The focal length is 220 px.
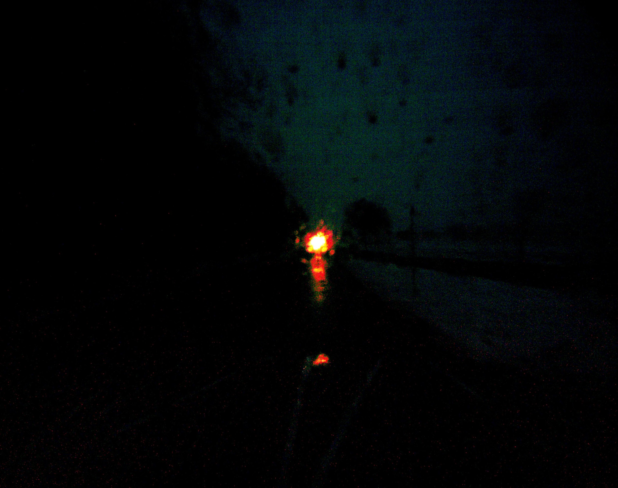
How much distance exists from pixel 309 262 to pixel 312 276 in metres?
6.54

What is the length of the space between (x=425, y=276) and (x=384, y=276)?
1.51 m

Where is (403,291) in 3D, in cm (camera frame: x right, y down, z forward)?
(266, 129, 621)

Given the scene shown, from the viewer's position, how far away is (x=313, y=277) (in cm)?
1051

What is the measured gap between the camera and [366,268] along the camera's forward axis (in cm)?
1119

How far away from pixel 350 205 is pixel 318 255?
23.4m

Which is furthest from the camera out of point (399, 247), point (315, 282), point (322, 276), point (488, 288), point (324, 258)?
point (399, 247)

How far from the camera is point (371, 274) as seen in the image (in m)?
9.41

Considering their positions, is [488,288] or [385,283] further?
[385,283]

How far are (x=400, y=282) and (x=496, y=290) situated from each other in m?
2.45

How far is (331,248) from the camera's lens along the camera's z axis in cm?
4035

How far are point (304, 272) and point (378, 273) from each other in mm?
4322

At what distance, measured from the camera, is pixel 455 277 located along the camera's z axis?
796 cm

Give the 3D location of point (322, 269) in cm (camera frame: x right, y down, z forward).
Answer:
(75, 141, 1313)

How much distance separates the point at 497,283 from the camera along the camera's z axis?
7.54 m

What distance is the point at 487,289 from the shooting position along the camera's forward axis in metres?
5.98

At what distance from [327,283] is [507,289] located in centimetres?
555

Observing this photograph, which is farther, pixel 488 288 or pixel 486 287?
pixel 486 287

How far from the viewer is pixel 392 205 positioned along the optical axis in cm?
2341

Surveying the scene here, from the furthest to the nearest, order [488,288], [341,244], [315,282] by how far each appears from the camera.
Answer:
[341,244] > [315,282] > [488,288]

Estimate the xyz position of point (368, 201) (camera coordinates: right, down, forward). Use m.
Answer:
(12.36, -9.54, 46.09)

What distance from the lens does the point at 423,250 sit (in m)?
23.2

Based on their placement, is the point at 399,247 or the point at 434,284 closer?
the point at 434,284
